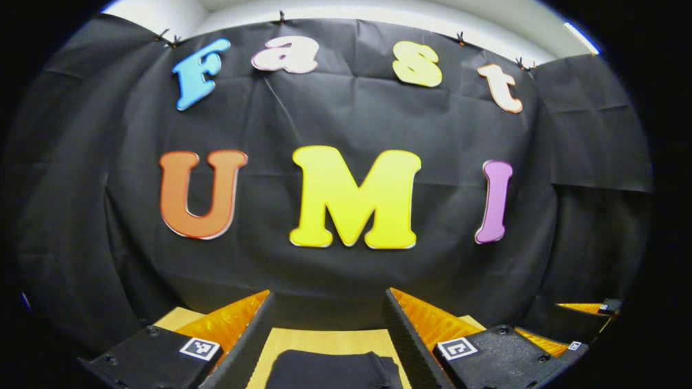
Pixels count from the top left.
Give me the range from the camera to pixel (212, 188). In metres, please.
0.511 metres

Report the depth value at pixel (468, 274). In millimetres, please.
592 millimetres

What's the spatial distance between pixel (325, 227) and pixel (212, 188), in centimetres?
32.5 centimetres

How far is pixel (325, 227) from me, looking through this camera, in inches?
20.9 inches

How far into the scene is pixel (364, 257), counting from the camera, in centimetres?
53.6 centimetres

